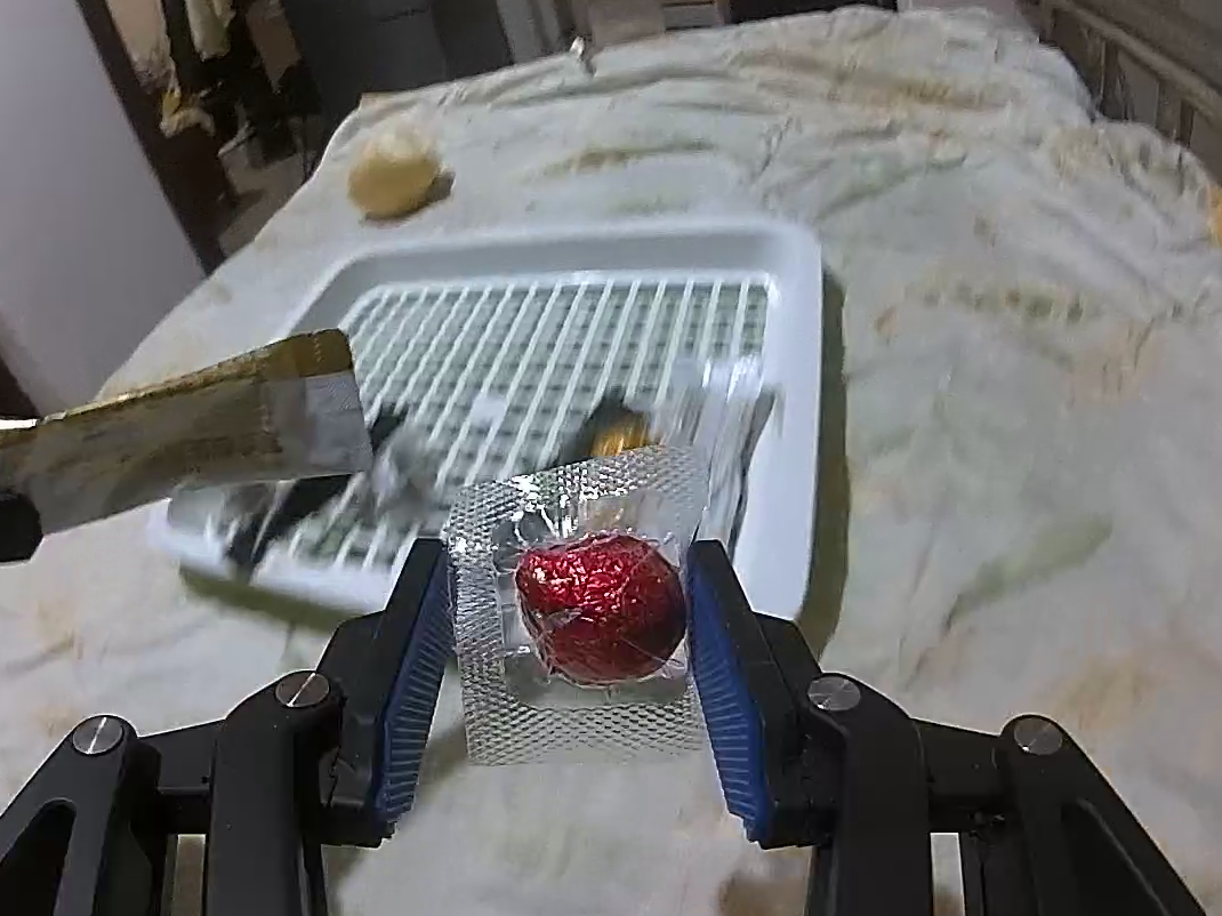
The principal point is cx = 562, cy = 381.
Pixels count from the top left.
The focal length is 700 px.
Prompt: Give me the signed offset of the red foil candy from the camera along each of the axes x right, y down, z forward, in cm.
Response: 0.6, 3.4, 10.3

